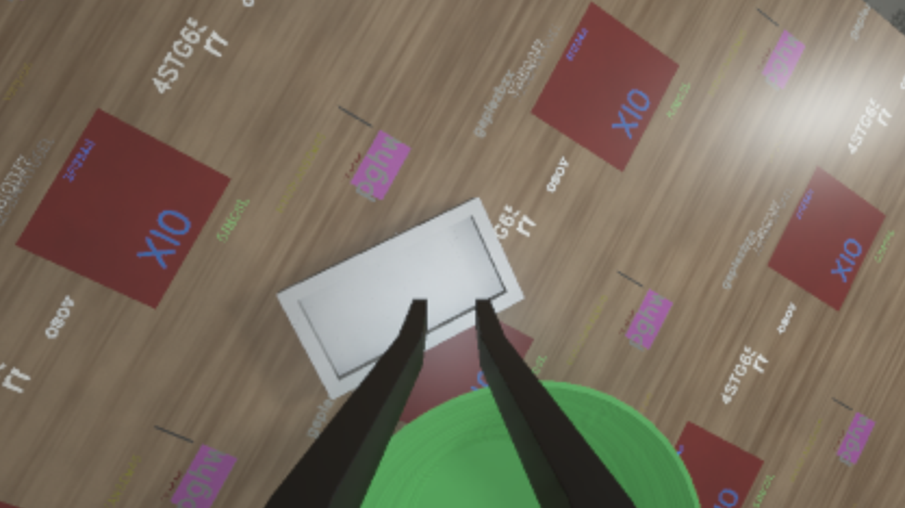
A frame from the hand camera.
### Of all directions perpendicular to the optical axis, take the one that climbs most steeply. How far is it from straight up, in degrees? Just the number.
77

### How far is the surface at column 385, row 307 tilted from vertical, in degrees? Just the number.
90

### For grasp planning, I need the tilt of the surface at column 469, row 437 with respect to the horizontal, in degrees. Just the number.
42

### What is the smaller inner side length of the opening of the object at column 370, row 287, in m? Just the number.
0.05

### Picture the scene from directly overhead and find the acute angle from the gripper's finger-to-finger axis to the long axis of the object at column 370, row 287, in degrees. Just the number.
25

